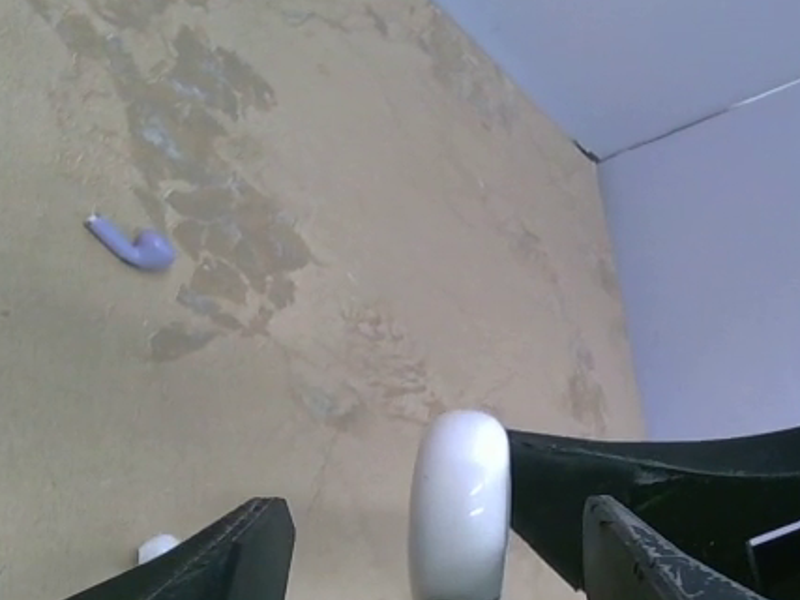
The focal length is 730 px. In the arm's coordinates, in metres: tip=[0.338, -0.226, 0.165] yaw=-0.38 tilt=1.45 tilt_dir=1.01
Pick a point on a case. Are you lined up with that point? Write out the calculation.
Case: pixel (461, 507)
Where the gripper would land if lowered straight down: (419, 515)
Gap right in the picture ≈ 0.002 m
Gap up in the picture ≈ 0.001 m
Picture right, in the arm's axes = (cos(yaw), sin(yaw)) = (cos(-0.38), sin(-0.38)) = (0.929, -0.371)
Picture up, in the arm's axes = (-sin(yaw), cos(yaw)) = (0.371, 0.929)
Move = gap right × picture right + gap up × picture up = 0.002 × (0.929, -0.371) + 0.001 × (0.371, 0.929) = (0.002, 0.000) m
New position = tip + move = (0.338, -0.226) + (0.002, 0.000) = (0.340, -0.226) m
Distance to move = √(0.002² + 0.000²) = 0.002 m
Lined up (within 0.02 m)? 0.002 < 0.02, so yes
